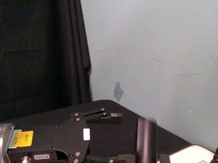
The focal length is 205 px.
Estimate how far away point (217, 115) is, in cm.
41.9
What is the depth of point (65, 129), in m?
0.281
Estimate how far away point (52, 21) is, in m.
0.822
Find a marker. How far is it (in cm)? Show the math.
Position in the image: (146, 153)
Endpoints: (136, 160), (157, 160)
Span in pixels = 157 - 136 = 21 px
Physical span ≈ 1.6 cm
Distance from the camera = focal length × physical span / span in pixels = 205 × 1.6 / 21 = 15.6 cm
